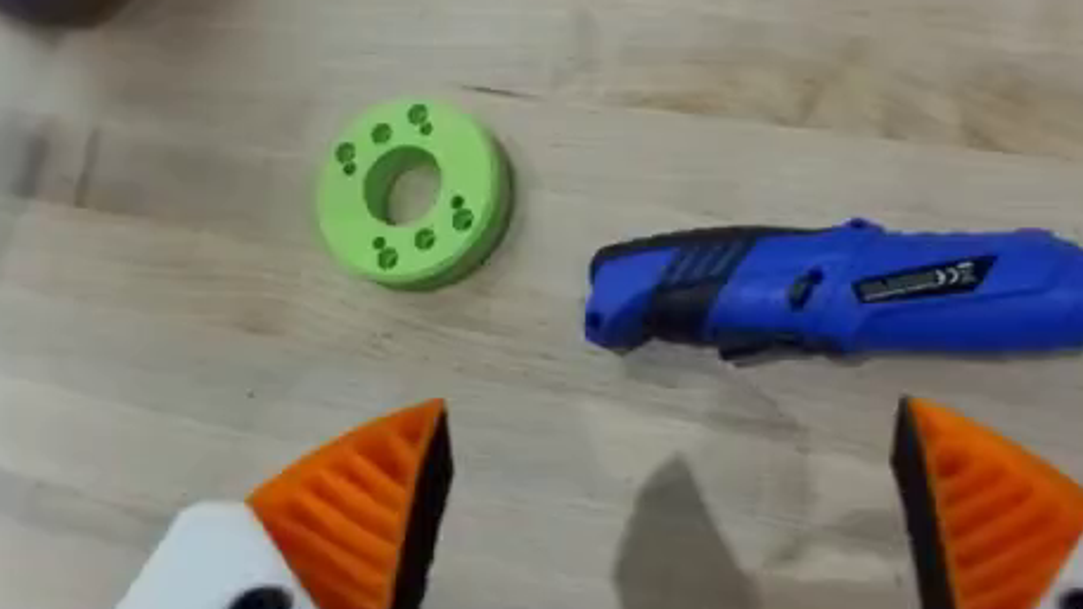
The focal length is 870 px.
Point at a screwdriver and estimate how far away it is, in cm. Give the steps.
Location: (856, 287)
Opposite edges: (886, 232), (889, 353)
Apparent size = sqrt((889 - 886)**2 + (353 - 232)**2) = 121 px
Physical size ~ 4.6 cm
Distance = focal length * physical size / apparent size = 870 * 4.6 / 121 = 33.1 cm
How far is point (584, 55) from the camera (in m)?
0.406
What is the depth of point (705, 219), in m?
0.381
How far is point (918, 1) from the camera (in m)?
0.379
